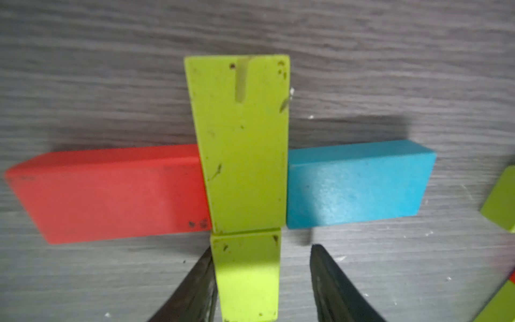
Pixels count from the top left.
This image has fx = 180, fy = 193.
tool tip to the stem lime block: 0.015 metres
